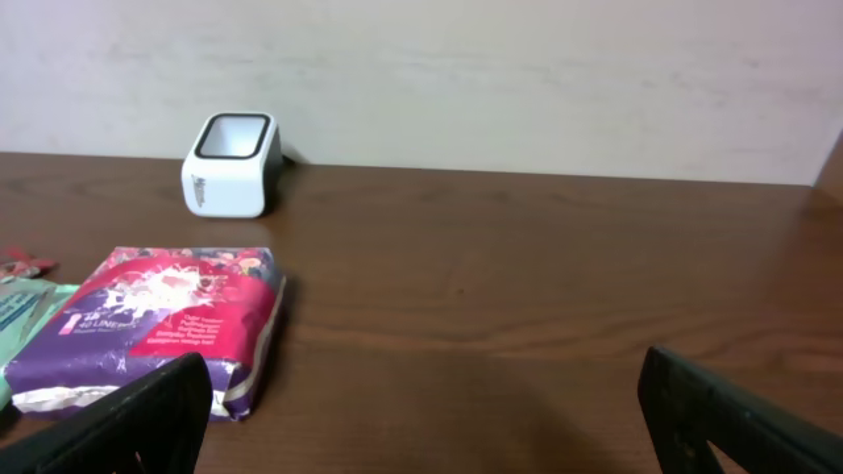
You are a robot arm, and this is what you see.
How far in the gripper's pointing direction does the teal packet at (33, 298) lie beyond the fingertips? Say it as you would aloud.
nineteen centimetres
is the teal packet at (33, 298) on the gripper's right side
no
